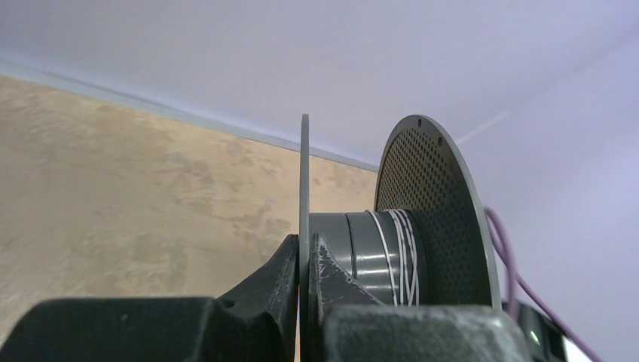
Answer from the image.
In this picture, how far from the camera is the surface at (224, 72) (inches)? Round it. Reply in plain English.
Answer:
The distance between the lens and the surface at (224, 72) is 22 inches.
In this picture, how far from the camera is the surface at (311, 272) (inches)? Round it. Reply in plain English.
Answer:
The distance between the lens and the surface at (311, 272) is 4 inches.
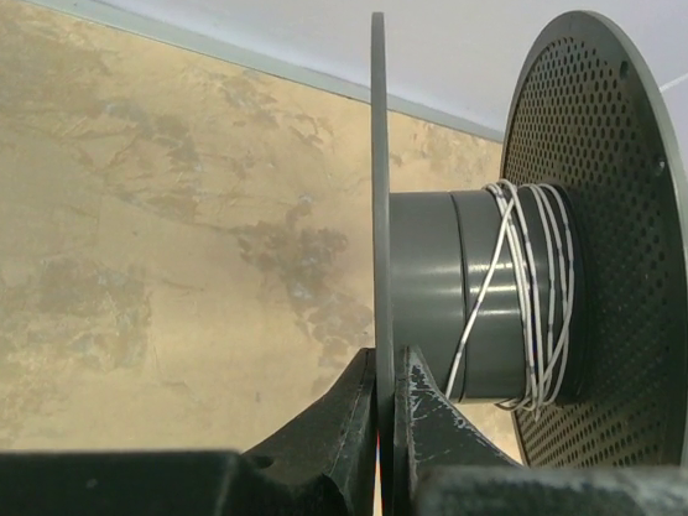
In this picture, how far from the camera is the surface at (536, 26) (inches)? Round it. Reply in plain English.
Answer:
The distance between the lens and the surface at (536, 26) is 25 inches.
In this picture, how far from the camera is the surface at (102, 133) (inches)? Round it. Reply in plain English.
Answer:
The distance between the lens and the surface at (102, 133) is 18 inches.
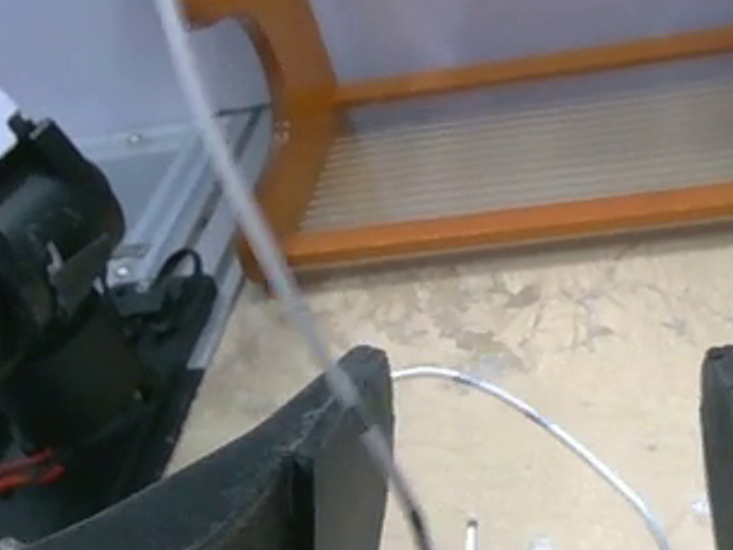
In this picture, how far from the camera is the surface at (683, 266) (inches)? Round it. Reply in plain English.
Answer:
The distance between the lens and the surface at (683, 266) is 20 inches.
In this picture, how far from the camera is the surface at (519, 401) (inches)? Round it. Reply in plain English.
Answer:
The distance between the lens and the surface at (519, 401) is 18 inches.
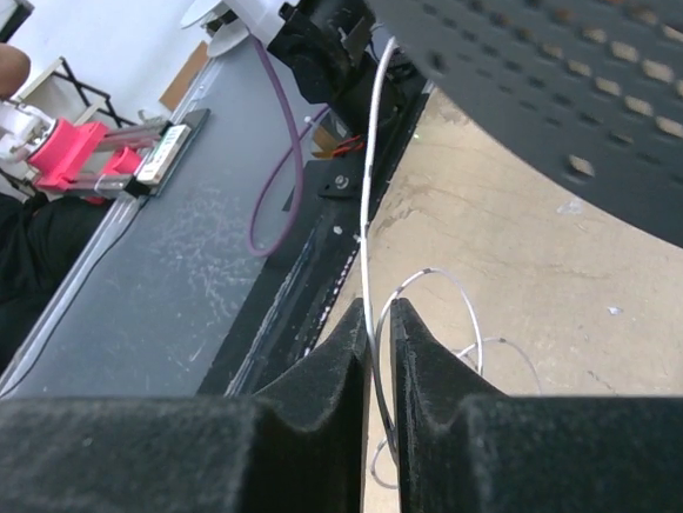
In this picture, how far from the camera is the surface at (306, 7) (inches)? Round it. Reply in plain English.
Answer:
The distance between the lens and the surface at (306, 7) is 16 inches.
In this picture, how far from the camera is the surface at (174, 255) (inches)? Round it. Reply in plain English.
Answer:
The distance between the lens and the surface at (174, 255) is 26 inches.
